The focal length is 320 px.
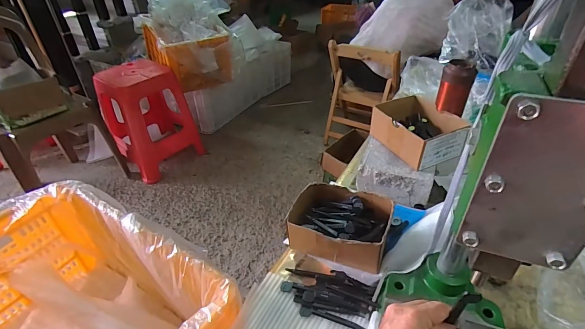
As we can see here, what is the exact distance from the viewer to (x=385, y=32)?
1492 millimetres

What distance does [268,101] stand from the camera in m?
2.259

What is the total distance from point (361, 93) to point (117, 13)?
1683mm

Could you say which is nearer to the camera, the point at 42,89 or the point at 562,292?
the point at 562,292

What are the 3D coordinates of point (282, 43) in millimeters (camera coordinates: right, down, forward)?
(-74, -888, 2329)

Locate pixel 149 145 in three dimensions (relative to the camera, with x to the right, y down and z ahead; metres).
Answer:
(-0.673, -0.091, 1.489)

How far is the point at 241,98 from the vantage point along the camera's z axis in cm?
201.9

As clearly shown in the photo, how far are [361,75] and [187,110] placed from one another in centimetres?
90.9

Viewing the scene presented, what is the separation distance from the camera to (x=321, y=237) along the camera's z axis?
0.505 meters

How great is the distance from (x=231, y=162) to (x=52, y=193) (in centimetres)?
102.0

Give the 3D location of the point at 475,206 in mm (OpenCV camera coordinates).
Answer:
(135, 31, 233)

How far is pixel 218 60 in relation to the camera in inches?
62.98

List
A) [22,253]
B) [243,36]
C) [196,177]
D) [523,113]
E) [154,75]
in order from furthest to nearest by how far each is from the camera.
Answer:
[243,36], [196,177], [154,75], [22,253], [523,113]

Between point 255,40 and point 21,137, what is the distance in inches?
53.00

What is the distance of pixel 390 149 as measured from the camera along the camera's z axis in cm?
66.0

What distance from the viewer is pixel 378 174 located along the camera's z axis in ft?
2.025

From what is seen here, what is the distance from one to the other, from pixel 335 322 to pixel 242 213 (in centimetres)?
97.0

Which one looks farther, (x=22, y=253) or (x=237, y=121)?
(x=237, y=121)

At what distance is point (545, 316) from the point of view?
442mm

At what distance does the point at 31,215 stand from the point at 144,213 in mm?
796

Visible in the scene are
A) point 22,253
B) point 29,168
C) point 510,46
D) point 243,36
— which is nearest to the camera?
point 510,46

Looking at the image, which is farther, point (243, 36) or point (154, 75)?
point (243, 36)

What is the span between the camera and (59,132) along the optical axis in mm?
1612
